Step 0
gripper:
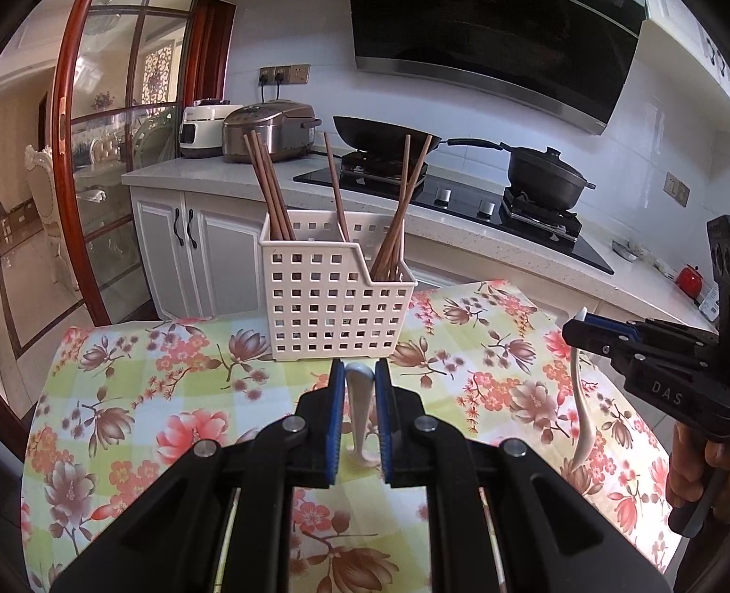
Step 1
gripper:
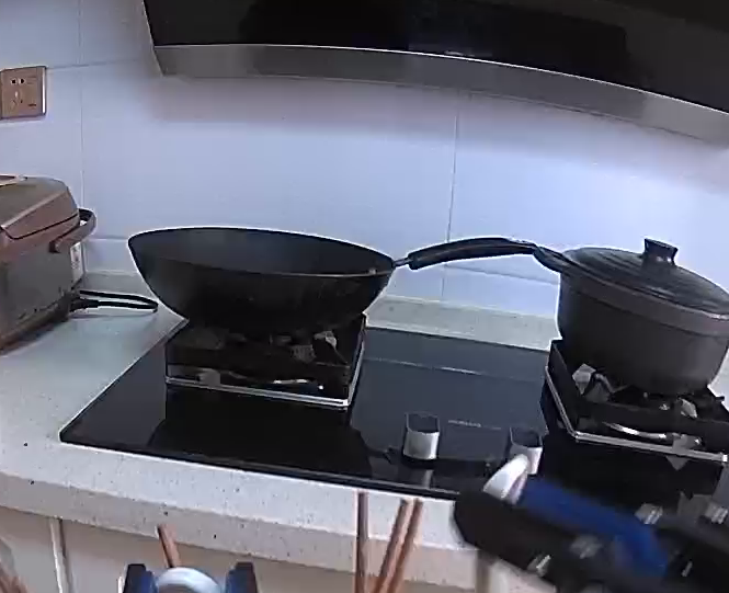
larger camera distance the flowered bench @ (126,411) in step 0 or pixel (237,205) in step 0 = pixel (237,205) in step 0
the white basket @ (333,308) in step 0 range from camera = 11.0 inches
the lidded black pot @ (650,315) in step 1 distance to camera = 26.6 inches
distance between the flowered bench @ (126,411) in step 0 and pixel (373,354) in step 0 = 11.4 inches
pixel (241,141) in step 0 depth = 29.9 inches
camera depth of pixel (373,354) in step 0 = 13.0 inches
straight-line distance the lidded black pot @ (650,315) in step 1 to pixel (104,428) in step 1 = 22.6 inches
